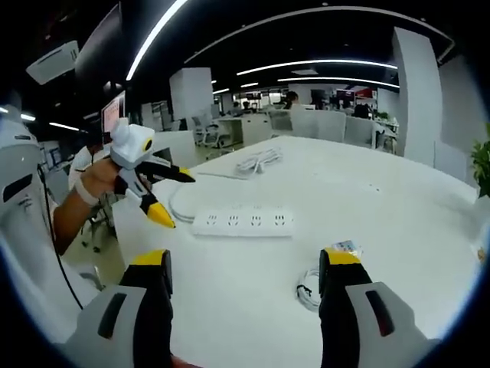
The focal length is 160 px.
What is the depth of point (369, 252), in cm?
20.7
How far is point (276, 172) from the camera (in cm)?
55.9
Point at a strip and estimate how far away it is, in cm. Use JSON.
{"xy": [243, 223], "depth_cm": 30.2}
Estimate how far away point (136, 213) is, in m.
0.40
